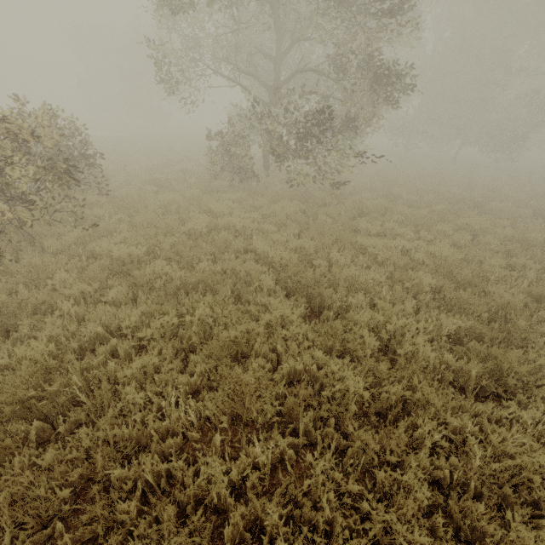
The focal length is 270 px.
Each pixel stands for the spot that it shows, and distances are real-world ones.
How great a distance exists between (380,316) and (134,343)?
4031 mm

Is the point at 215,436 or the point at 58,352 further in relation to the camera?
the point at 58,352

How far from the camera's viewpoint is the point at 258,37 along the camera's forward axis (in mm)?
15242

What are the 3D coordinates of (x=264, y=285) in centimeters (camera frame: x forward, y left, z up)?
(531, 16, -26)

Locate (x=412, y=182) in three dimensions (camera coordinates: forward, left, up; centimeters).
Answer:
(1659, -853, 547)

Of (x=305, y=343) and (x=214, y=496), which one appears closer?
(x=214, y=496)

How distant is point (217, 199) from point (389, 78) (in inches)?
304

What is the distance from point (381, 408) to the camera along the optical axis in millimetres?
3664

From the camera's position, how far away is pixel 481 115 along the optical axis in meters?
24.9

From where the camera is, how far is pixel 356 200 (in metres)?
12.2

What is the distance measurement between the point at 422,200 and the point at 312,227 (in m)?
7.44

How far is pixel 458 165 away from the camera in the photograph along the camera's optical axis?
25.2m

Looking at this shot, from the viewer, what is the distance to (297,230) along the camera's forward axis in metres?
8.28

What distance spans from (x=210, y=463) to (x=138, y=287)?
3.49 metres

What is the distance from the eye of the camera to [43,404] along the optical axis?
3.11 metres

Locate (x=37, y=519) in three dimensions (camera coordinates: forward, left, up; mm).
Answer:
(2438, 2106, -2213)

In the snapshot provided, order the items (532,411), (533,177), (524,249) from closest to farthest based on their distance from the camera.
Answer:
(532,411) → (524,249) → (533,177)

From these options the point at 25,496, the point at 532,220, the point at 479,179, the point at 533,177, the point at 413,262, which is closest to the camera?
the point at 25,496

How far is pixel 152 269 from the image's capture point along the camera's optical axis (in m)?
5.32

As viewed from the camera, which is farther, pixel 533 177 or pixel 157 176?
pixel 533 177

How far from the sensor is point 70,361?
372cm

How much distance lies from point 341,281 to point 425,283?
1.77m

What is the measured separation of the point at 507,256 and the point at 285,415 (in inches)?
308
